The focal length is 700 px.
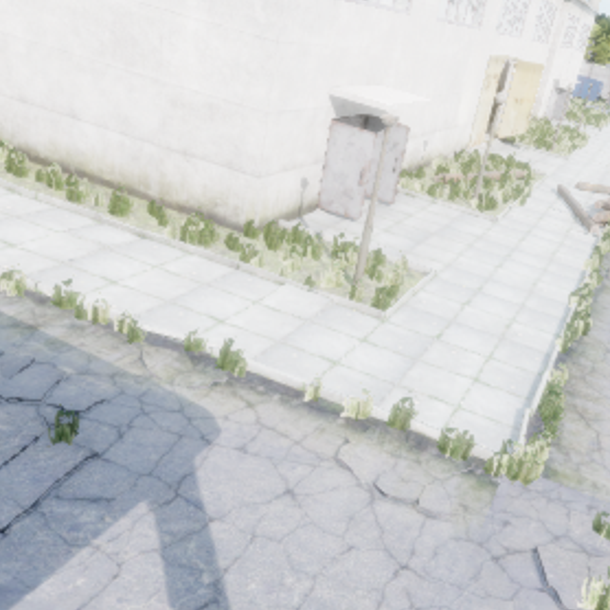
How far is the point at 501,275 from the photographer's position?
15.9m

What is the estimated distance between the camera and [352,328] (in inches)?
479

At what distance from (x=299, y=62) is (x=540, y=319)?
7.26m

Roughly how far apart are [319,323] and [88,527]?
5648 mm

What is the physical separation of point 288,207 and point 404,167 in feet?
25.8

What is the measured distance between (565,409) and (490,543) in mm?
3748

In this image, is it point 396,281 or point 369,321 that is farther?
point 396,281

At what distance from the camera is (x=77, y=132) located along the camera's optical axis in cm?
1678

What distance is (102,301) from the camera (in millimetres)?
10987

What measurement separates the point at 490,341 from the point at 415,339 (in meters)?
1.50

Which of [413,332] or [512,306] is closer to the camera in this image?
[413,332]

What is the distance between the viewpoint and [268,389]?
10.0 m

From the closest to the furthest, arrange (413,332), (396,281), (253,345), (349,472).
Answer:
(349,472)
(253,345)
(413,332)
(396,281)

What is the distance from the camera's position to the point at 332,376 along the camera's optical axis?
10.6 m

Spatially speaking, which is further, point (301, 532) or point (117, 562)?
point (301, 532)

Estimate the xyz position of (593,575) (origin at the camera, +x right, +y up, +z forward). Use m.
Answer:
(3.18, -3.01, 7.23)

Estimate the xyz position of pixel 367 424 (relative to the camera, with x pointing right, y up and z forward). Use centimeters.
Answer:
(89, -162, 950)

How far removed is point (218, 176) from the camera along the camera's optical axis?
50.7 feet

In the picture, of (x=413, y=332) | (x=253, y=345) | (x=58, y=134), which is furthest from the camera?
(x=58, y=134)

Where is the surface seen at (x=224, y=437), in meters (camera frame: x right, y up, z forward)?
(-0.89, -1.62, 8.87)

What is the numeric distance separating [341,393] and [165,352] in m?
2.50

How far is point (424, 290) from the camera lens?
1426 cm

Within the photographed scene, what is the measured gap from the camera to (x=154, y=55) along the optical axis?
1528 cm
